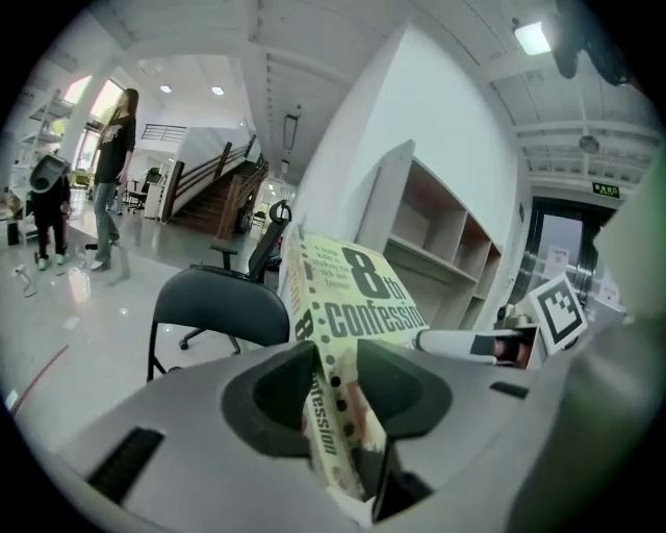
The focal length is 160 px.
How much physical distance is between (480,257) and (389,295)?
29.54 inches

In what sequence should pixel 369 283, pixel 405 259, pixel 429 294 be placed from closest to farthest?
pixel 369 283, pixel 405 259, pixel 429 294

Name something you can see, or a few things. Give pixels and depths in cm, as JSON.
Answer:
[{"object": "book", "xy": [350, 311], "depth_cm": 12.9}, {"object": "chair", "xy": [213, 309], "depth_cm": 37.5}]

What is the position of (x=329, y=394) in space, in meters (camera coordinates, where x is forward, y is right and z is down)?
(0.091, -0.003, 0.090)

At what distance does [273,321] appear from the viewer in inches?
17.03

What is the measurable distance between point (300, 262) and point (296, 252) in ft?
0.047

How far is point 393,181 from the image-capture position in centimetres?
34.6

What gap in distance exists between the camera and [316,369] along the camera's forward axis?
0.325ft

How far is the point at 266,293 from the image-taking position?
0.449m

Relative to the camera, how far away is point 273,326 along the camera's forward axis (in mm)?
429

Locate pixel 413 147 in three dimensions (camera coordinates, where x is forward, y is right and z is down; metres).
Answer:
(0.305, 0.194, -0.290)

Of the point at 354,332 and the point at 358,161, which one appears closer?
the point at 354,332

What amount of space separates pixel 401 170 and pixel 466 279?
0.625 m

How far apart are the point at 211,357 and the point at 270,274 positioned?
1357 mm

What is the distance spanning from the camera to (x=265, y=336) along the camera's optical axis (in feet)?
1.376

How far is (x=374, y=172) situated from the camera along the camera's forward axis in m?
0.422

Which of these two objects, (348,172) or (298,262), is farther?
(348,172)

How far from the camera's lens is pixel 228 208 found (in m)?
2.551
